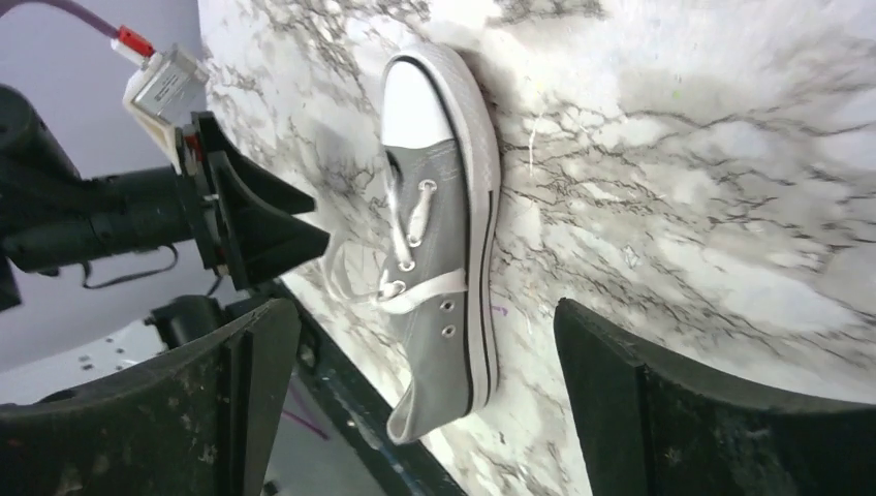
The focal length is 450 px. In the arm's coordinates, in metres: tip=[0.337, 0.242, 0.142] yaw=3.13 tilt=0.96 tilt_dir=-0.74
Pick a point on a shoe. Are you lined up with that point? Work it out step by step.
Shoe: pixel (442, 176)
Going straight down, the gripper lands at: (610, 235)
Error right in the image ≈ -0.078 m
Error up in the image ≈ 0.028 m
Image right, in the arm's axes = (cos(yaw), sin(yaw)) = (cos(3.13), sin(3.13)) = (-1.000, 0.012)
Image up, in the arm's axes = (-sin(yaw), cos(yaw)) = (-0.012, -1.000)
Move = error right × image right + error up × image up = -0.078 × (-1.000, 0.012) + 0.028 × (-0.012, -1.000) = (0.078, -0.029) m
Goal = tip + move = (0.337, 0.242) + (0.078, -0.029) = (0.415, 0.213) m
Distance to move = √(0.078² + (-0.029)²) = 0.083 m
Lined up (within 0.02 m)? 0.083 ≥ 0.02, so no
